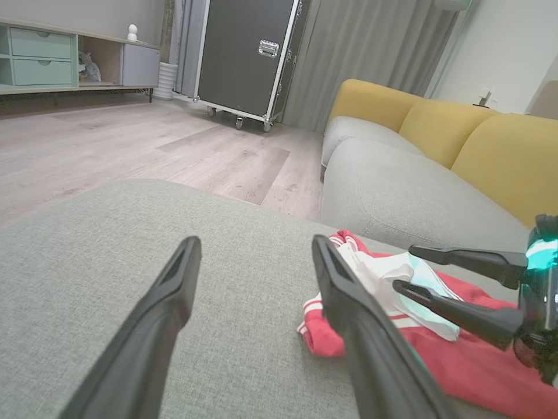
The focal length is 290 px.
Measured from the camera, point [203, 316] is 21.9 cm away.
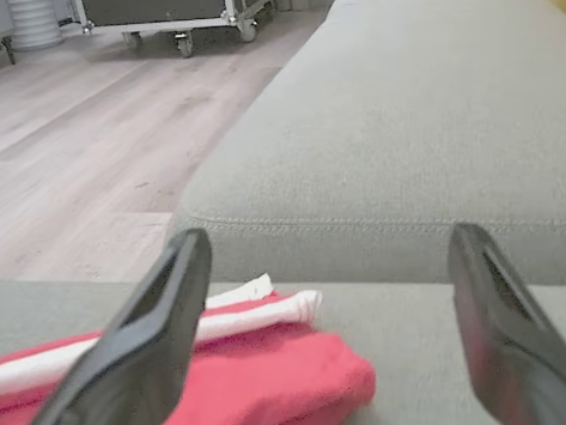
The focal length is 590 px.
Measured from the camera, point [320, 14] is 315.6 cm away.
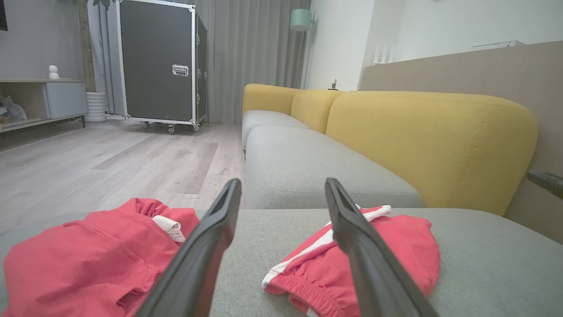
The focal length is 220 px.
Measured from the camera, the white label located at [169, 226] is 26.6 cm away.
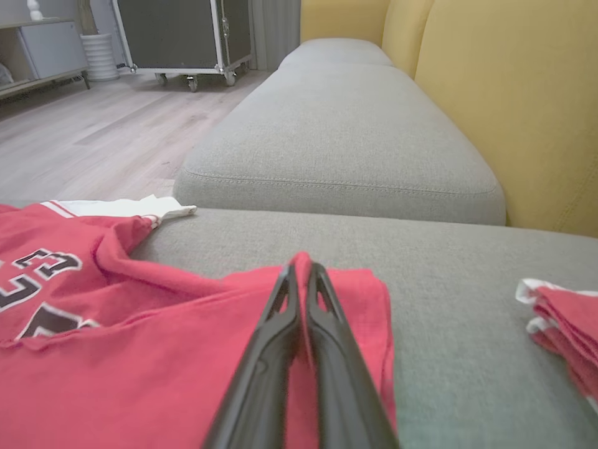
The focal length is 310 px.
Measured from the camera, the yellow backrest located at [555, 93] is 44.6 cm away.
